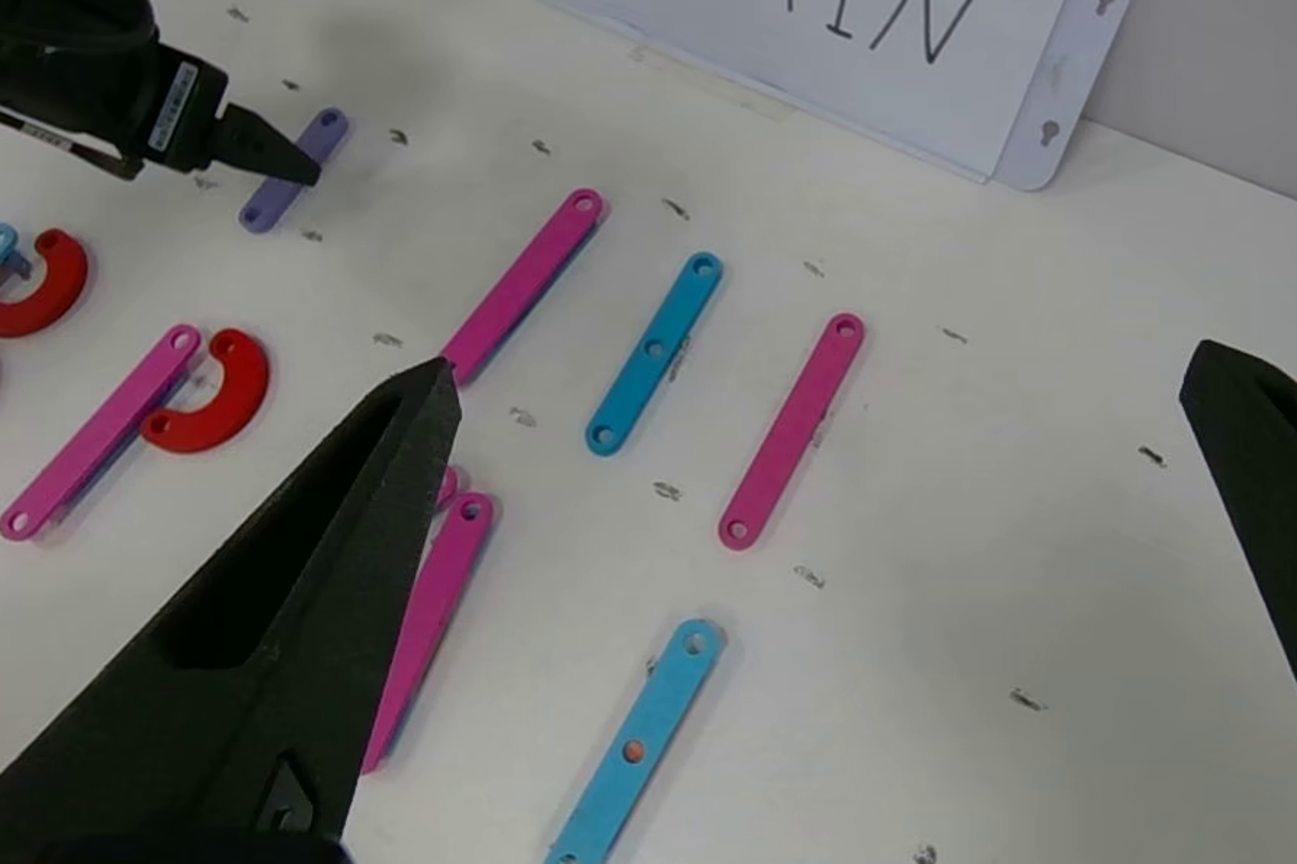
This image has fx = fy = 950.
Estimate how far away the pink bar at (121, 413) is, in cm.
44.1
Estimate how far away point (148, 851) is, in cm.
7.0
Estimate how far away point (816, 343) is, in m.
0.467
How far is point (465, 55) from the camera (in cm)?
55.8
